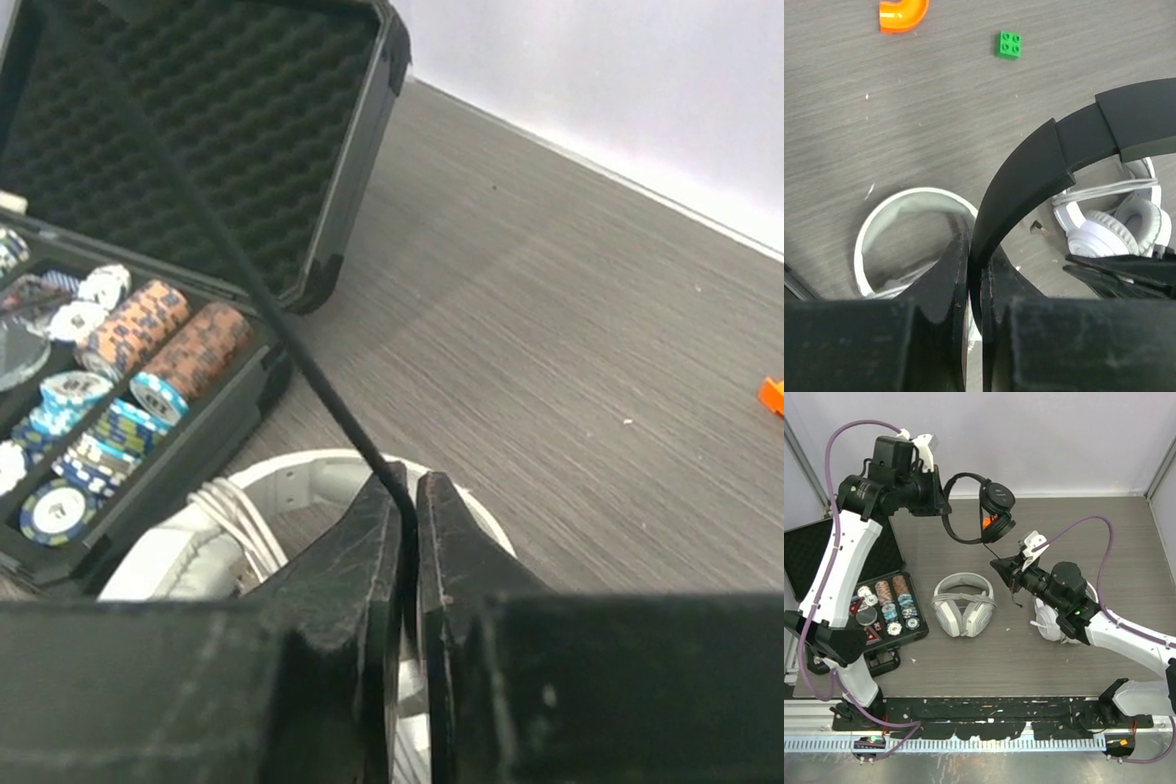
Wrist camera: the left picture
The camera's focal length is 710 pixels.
Which is farther out, the point at (472, 224) or the point at (605, 379)? Return JSON.
Answer: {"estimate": "point at (472, 224)"}
How far away from the viewer does the point at (703, 621) sit (centimeters)? Return JSON.
Answer: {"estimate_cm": 3.3}
Which of the point at (645, 305) or the point at (538, 458) is the shorter distance from the camera? Return JSON.
Answer: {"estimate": "point at (538, 458)"}
Now find how far the point at (645, 305) is from the point at (538, 458). Answer in centimeters. Return JSON.
Answer: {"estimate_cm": 16.4}
How far apart are the point at (605, 379) and the point at (703, 621) in real space, point to point (centimeters)? Return JSON.
Answer: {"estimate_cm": 45.8}
Give the depth of the point at (626, 108) relative to the camera. Answer in centimeters. Return JSON.
Answer: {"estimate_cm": 61.3}
